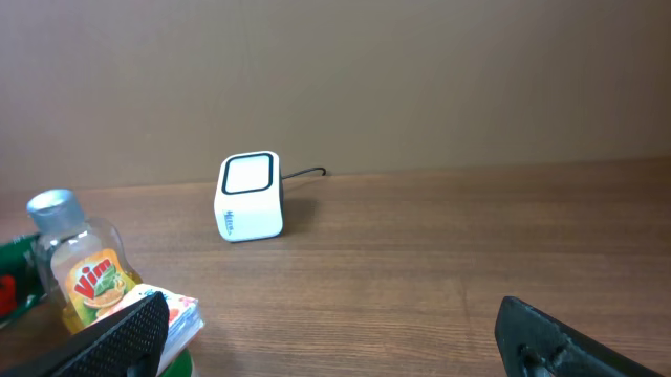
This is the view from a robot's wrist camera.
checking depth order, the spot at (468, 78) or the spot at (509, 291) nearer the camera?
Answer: The spot at (509, 291).
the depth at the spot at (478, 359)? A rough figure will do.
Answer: 0.27 m.
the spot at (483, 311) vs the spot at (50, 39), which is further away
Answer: The spot at (50, 39).
